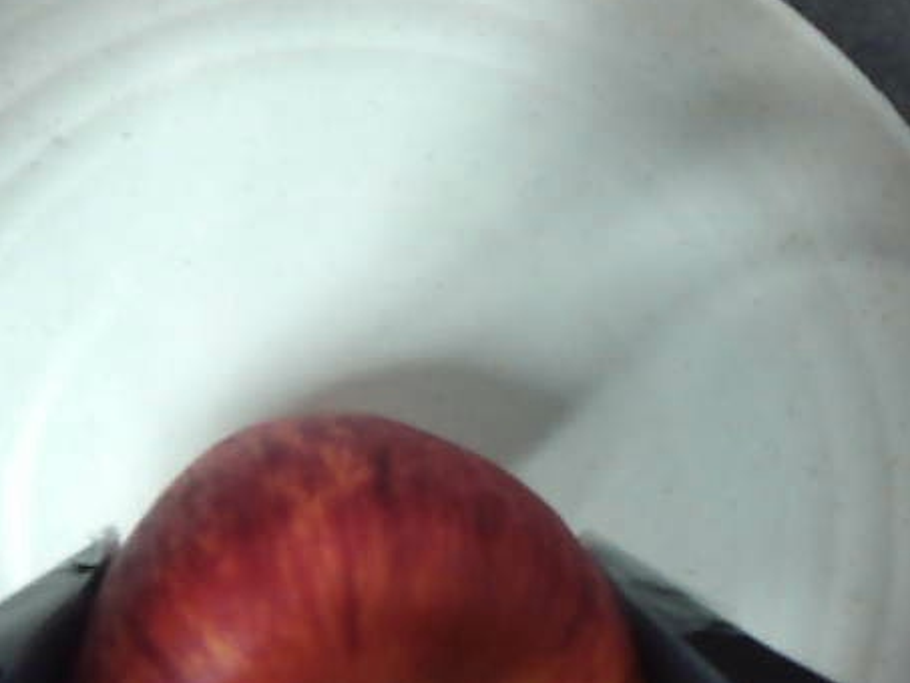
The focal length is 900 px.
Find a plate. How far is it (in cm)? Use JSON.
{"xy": [511, 179], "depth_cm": 13.5}
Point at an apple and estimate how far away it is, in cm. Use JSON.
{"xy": [346, 609], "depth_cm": 8.4}
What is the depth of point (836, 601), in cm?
14.1
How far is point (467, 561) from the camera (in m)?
0.088
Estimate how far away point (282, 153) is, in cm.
13.6
